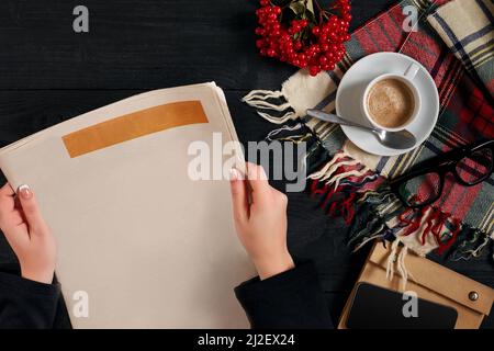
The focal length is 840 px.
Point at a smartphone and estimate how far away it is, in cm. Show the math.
Position in the image: (396, 310)
Edges: (350, 305), (457, 317)
Apparent size = sqrt((457 - 350)^2 + (317 - 305)^2) = 108 px
Real size ≈ 14.6 cm
Depth = focal length * real size / apparent size = 840 * 14.6 / 108 = 113.6 cm
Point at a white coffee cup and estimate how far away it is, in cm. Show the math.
Position in the image: (408, 83)
Edges: (370, 123), (419, 67)
Apparent size = sqrt((419 - 370)^2 + (123 - 67)^2) = 74 px
Real size ≈ 9.9 cm
Depth = focal length * real size / apparent size = 840 * 9.9 / 74 = 112.4 cm
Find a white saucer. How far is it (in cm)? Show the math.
Position in the image: (356, 93)
Edges: (337, 92), (438, 109)
Apparent size = sqrt((438 - 337)^2 + (109 - 92)^2) = 102 px
Real size ≈ 13.7 cm
Depth = focal length * real size / apparent size = 840 * 13.7 / 102 = 112.8 cm
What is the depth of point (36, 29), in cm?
113.1
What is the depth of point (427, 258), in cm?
116.3
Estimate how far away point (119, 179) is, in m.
1.116
